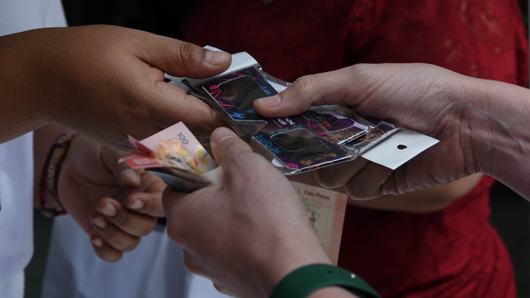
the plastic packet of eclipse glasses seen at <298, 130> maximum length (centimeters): 16.1
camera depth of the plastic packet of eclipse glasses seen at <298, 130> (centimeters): 32.8
